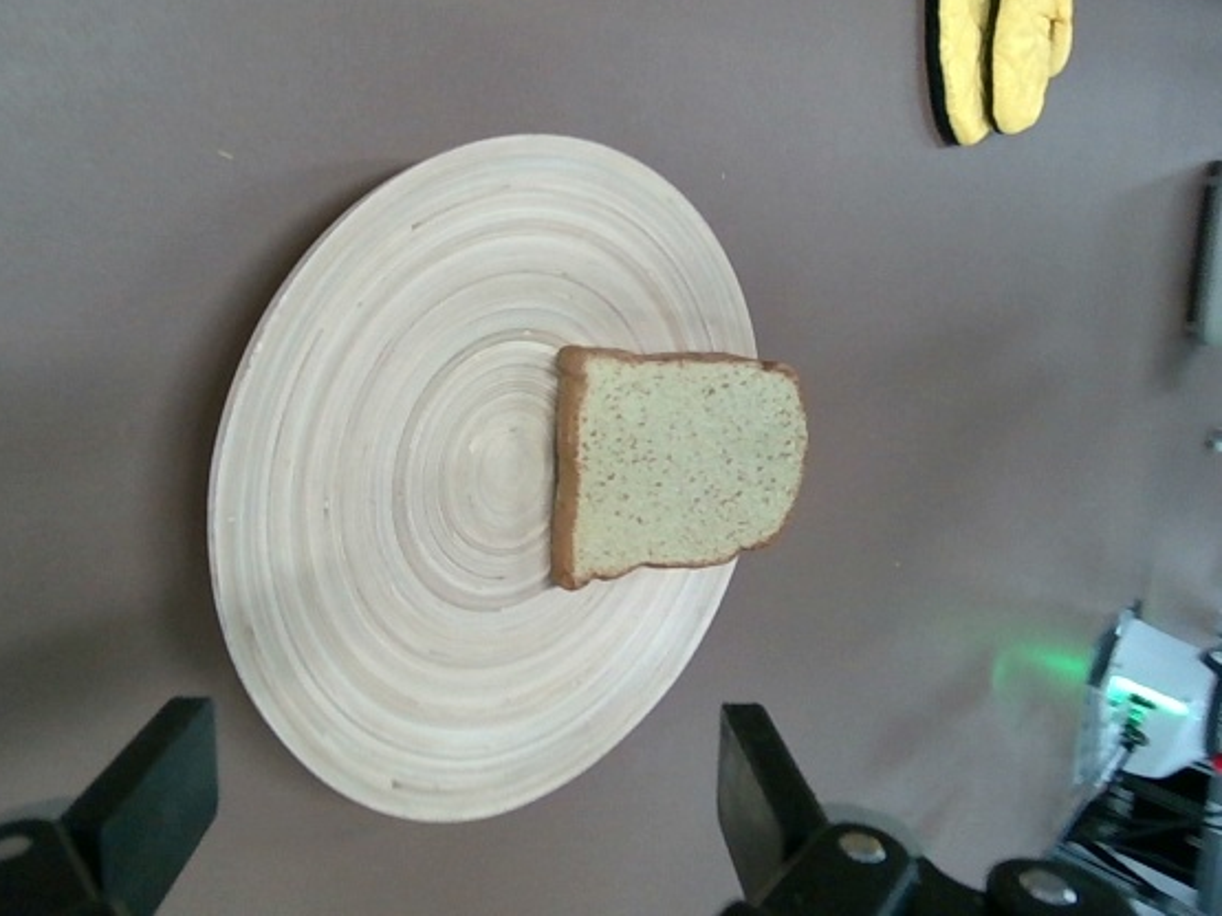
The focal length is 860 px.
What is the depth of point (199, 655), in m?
0.320
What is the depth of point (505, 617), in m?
0.403
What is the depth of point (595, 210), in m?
0.380
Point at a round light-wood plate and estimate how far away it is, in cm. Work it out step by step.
Pixel: (408, 498)
Edge pixels: (441, 821), (509, 137)
Apparent size = √((509 − 441)² + (821 − 137)²) = 687 px
Actual size ≈ 28.6 cm
Depth = focal length × actual size ÷ apparent size = 860 × 28.6 ÷ 687 = 35.8 cm
